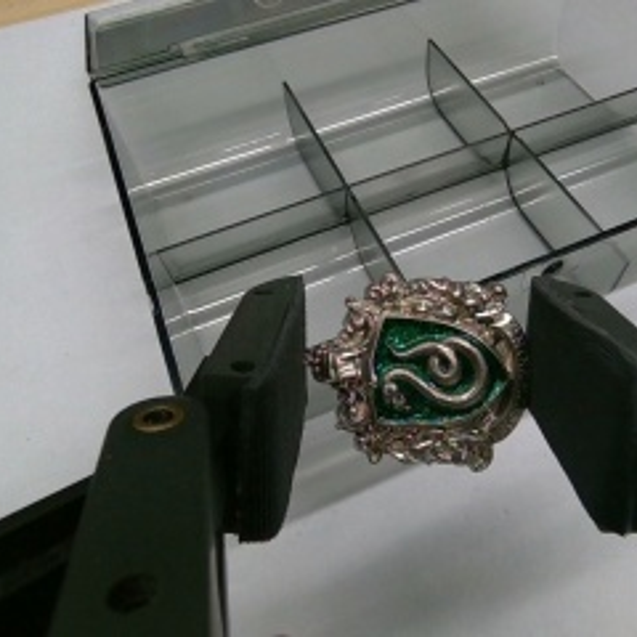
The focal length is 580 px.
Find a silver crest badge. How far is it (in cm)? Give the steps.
Location: (423, 370)
Opposite edges: (308, 360), (525, 381)
Apparent span = √((525 − 308)² + (381 − 360)²) = 218 px
Physical span ≈ 3.5 cm
Depth = focal length × physical span / apparent span = 580 × 3.5 / 218 = 9.3 cm
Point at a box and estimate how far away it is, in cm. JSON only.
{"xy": [449, 200], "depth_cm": 19.9}
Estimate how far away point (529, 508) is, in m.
0.149
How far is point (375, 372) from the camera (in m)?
0.090
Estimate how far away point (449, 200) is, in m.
0.199
